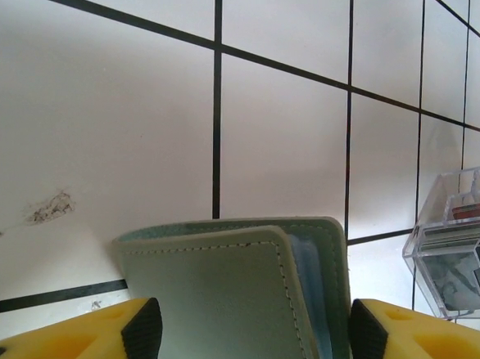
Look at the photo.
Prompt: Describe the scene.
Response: A grey-green item with stitched edges, like a wallet or pouch, stands between two yellow and black gripper fingers. It is on a white tiled surface with dark grout lines and a dark smudge on the left. A clear plastic container with something inside sits at the right edge.

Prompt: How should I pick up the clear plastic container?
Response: Gently by its sides, keeping it level.

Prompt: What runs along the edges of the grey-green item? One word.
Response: Stitching

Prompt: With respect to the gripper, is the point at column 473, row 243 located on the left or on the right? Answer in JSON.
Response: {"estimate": "right"}

